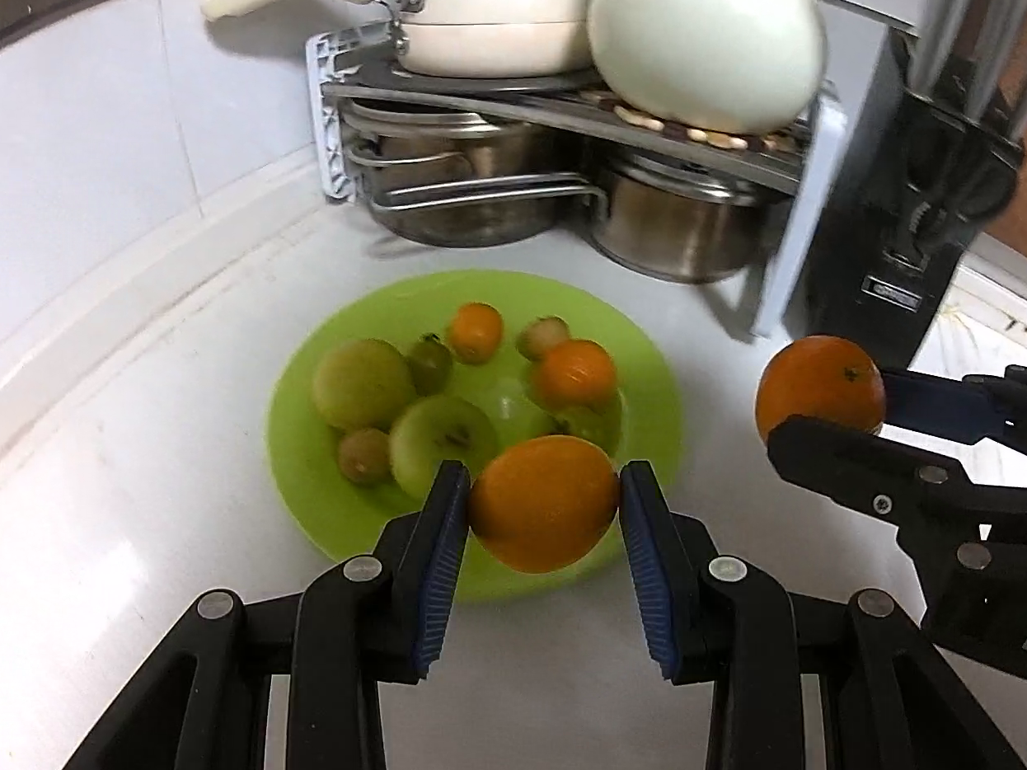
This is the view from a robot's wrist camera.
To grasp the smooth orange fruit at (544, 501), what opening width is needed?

37 millimetres.

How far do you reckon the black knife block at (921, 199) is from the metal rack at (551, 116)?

232 millimetres.

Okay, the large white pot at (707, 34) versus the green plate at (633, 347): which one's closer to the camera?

The large white pot.

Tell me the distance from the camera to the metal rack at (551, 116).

293 millimetres.

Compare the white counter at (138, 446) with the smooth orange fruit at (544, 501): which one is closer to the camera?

The smooth orange fruit.

